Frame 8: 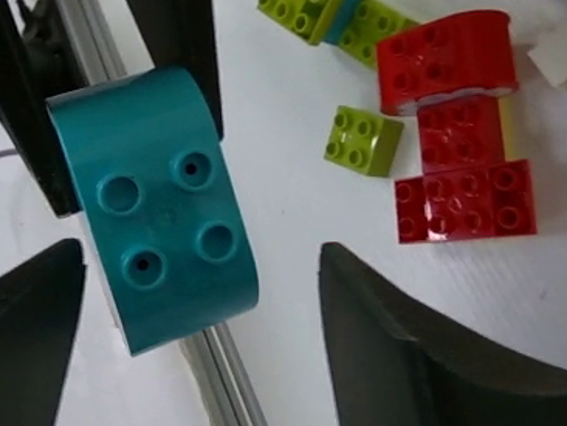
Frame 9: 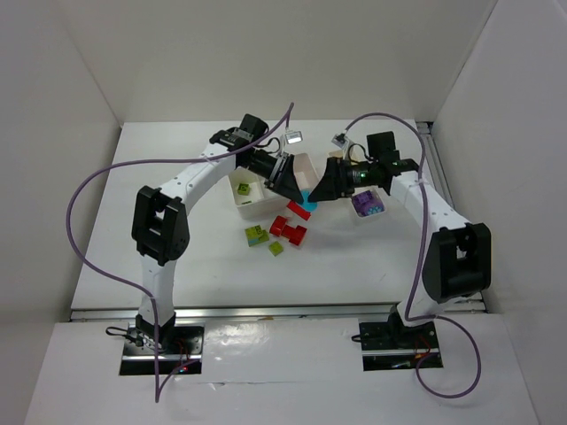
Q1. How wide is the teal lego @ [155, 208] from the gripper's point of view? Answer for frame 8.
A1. 31mm

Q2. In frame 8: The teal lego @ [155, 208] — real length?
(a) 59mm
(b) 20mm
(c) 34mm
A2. (a)

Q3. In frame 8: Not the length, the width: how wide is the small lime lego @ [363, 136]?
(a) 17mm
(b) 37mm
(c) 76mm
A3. (b)

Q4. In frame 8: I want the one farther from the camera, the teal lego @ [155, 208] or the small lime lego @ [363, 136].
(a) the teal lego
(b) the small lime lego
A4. (b)

